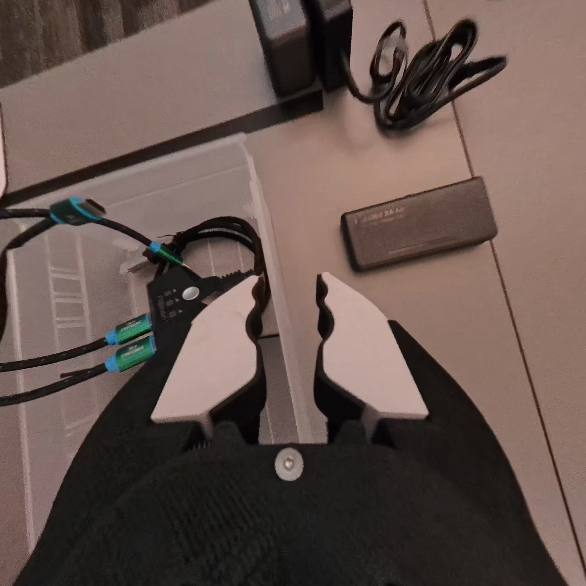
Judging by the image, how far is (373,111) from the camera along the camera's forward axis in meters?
0.261

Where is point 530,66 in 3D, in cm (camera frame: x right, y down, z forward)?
(24.0, -22.9, 24.8)

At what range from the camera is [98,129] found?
31.7cm

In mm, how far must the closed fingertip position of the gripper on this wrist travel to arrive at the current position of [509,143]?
275

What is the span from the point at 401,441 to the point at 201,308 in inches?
6.67

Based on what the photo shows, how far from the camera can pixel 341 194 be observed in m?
0.262

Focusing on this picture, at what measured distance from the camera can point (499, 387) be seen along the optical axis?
0.227 metres

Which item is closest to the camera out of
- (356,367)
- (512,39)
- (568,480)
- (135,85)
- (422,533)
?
(422,533)

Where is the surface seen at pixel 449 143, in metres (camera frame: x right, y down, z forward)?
(0.157, -0.150, 0.247)

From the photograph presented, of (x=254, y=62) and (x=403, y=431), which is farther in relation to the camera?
(x=254, y=62)

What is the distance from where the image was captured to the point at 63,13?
129.1cm

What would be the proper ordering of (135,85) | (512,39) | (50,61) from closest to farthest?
(512,39)
(135,85)
(50,61)

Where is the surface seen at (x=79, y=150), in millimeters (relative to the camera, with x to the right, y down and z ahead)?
(-278, -186, 320)

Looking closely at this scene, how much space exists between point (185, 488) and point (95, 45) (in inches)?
78.96

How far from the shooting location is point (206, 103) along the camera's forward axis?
29.5 centimetres

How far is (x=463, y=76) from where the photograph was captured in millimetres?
250

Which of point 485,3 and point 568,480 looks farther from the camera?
point 485,3

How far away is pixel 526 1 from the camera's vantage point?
0.256 meters

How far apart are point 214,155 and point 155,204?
3.38 inches

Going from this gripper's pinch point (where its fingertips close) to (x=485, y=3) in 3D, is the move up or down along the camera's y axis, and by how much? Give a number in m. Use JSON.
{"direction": "up", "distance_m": 0.312}

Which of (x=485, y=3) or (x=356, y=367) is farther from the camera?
(x=485, y=3)

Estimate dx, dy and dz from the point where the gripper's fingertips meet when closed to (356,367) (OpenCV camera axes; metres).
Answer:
(0.021, 0.030, -0.069)

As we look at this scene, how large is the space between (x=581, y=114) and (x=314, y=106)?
0.260 meters

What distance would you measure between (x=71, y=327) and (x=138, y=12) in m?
1.805

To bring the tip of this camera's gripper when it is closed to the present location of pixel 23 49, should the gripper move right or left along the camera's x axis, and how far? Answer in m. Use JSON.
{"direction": "left", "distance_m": 1.448}

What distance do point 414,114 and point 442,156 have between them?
5.0 centimetres

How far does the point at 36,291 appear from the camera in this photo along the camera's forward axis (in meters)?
0.207
